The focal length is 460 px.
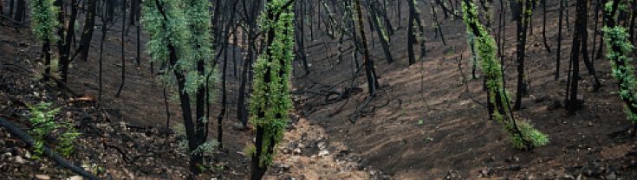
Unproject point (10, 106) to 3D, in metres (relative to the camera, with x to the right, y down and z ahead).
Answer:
(-8.06, 0.42, 12.14)

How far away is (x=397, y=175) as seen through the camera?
14086 millimetres

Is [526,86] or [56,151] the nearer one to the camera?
[56,151]

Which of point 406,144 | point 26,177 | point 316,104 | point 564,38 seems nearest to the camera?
point 26,177

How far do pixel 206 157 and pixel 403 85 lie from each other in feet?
35.9

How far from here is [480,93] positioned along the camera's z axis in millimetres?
17359

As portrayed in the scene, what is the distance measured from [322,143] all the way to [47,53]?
34.4 ft

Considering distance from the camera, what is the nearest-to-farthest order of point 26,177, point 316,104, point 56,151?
point 26,177 < point 56,151 < point 316,104

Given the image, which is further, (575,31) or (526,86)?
(526,86)

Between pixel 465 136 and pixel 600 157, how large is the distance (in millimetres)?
4336

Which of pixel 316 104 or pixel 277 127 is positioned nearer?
pixel 277 127

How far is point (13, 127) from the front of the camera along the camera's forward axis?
29.5ft

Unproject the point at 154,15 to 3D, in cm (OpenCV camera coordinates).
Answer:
(-448, -205, 1267)

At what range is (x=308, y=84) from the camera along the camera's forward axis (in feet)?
103

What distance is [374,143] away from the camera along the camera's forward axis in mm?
16984

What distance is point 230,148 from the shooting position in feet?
57.4

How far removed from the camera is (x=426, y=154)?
47.3 ft

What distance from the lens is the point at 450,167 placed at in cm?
1313

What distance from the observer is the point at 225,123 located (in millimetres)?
20938

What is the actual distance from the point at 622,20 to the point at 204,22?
59.4ft

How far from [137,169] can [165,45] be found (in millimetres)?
3490

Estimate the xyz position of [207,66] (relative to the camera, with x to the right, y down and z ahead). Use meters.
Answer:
(-3.47, -0.75, 14.50)

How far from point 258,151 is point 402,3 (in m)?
50.8
